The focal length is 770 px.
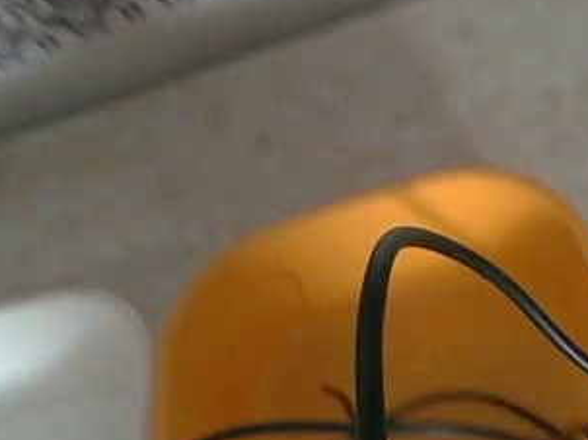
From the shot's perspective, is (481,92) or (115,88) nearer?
(481,92)

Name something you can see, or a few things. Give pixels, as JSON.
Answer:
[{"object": "black cable", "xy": [374, 337]}]

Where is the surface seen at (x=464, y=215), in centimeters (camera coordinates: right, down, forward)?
(6.7, -0.2, 29.5)

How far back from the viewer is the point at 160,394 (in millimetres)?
278

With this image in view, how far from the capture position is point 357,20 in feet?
1.55

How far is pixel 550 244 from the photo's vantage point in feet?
0.90

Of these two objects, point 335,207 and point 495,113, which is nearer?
point 335,207

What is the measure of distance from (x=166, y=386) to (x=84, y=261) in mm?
171

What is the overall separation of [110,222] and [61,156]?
0.260ft

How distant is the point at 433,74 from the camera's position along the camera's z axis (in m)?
0.42

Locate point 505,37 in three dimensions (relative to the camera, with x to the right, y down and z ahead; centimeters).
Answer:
(11.7, -10.1, 41.6)

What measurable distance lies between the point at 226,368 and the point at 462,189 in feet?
0.39

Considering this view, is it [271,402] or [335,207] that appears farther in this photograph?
[271,402]

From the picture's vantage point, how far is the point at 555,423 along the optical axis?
0.28 metres

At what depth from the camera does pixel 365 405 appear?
0.302 feet

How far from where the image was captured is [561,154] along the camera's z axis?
35.6 centimetres

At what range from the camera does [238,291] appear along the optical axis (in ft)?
1.02

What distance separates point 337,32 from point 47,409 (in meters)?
0.27
